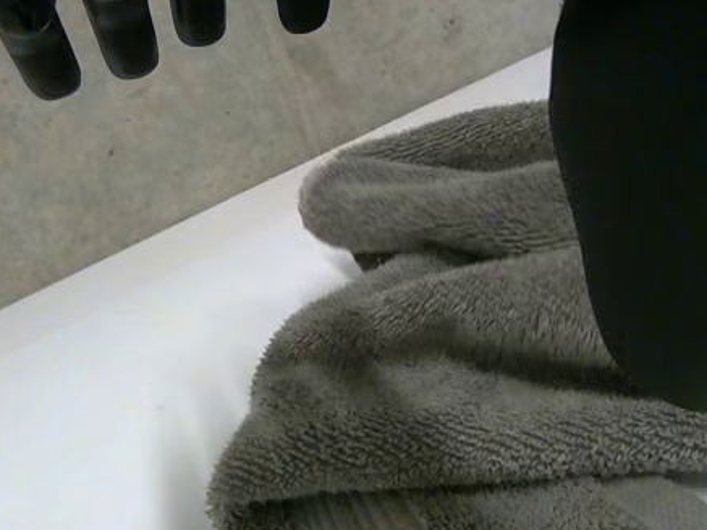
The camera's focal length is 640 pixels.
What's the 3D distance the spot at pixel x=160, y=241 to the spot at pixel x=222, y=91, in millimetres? 175
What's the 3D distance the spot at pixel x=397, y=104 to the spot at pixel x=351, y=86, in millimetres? 61
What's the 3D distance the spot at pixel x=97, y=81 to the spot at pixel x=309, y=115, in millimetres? 229
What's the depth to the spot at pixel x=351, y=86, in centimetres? 73.0
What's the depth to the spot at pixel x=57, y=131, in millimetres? 626
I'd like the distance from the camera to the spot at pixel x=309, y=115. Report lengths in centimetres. 72.1
